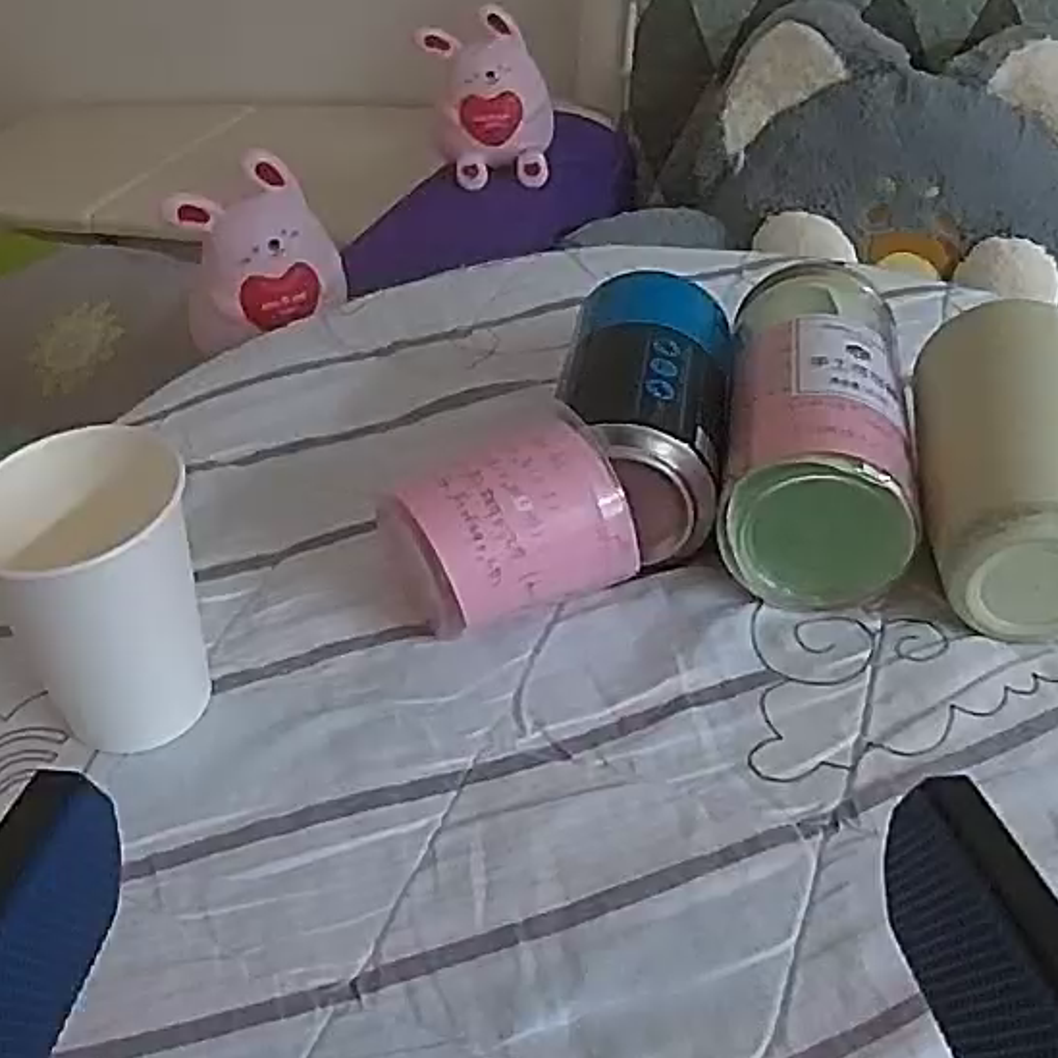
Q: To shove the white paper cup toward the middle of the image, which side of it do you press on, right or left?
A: left
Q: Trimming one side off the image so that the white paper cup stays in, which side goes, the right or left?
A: right
